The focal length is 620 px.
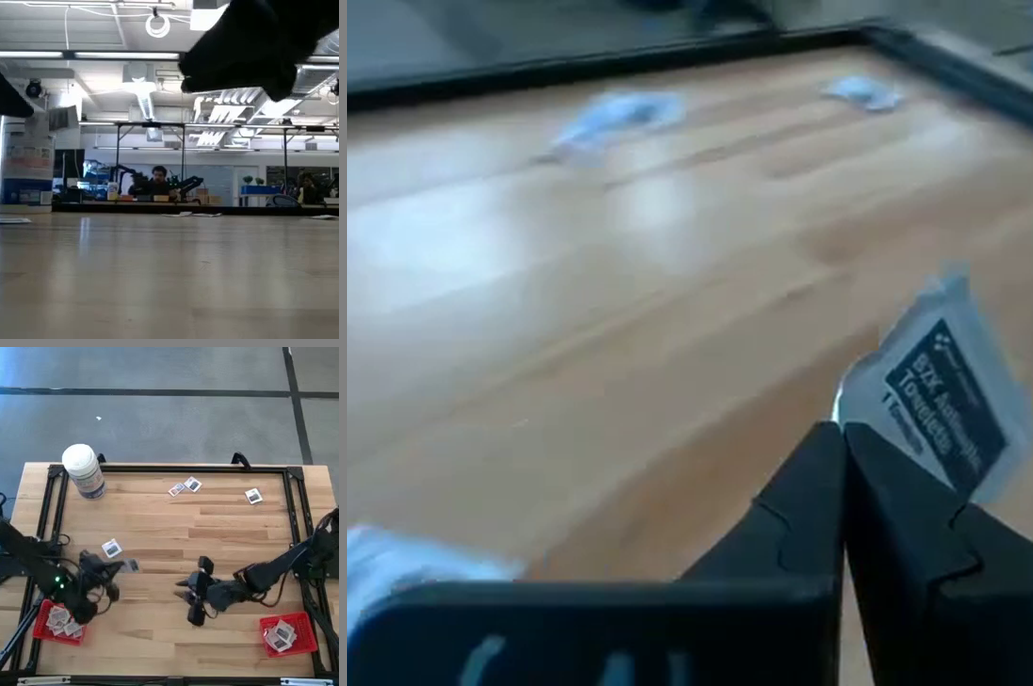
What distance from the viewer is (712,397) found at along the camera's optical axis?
28.2cm

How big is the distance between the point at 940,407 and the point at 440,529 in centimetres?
17.5

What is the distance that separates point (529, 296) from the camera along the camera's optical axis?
320 mm

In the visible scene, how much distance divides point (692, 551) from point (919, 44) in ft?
2.205

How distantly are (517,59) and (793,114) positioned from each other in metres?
0.219

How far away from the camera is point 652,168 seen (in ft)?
1.395

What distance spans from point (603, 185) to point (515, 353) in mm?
154

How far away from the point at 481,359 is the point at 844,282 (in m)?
0.198

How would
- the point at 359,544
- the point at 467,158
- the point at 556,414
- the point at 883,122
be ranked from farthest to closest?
1. the point at 883,122
2. the point at 467,158
3. the point at 556,414
4. the point at 359,544

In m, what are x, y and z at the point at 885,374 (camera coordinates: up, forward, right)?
(-0.007, 0.130, 0.043)

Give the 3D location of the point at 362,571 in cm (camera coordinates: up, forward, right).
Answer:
(-7.3, 21.3, -10.2)

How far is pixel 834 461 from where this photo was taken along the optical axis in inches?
3.36

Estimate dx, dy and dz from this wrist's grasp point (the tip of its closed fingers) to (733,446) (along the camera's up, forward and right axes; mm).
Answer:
(-24, 157, -9)

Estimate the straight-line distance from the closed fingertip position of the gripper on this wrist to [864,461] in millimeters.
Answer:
22

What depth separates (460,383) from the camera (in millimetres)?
275

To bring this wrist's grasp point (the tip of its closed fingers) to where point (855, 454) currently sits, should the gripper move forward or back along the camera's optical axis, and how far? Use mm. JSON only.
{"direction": "back", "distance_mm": 18}

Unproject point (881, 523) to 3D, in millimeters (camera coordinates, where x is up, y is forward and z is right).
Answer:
(-22, 72, 23)

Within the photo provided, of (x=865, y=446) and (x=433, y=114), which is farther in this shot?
(x=433, y=114)

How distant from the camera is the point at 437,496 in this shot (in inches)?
9.30

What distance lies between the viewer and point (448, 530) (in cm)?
22.7

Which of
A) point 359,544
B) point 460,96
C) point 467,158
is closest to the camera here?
point 359,544

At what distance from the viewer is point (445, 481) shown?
241 millimetres

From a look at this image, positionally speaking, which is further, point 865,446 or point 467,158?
point 467,158

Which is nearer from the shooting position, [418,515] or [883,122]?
[418,515]

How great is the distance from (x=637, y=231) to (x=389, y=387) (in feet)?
0.520

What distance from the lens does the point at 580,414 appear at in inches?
10.57

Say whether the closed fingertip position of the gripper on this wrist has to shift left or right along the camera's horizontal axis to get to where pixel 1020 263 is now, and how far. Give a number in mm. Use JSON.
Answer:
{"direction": "right", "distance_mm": 199}
